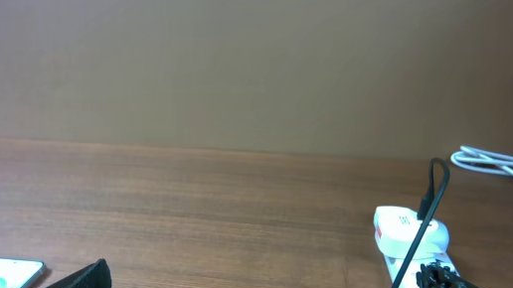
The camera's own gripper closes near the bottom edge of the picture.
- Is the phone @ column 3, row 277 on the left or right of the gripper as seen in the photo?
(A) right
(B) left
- B
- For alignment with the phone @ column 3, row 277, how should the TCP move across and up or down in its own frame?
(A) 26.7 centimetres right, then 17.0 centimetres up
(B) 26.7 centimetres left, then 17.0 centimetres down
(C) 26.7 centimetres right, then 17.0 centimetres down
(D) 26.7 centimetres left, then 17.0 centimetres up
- B
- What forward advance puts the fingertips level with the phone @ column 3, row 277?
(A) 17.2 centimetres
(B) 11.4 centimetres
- A
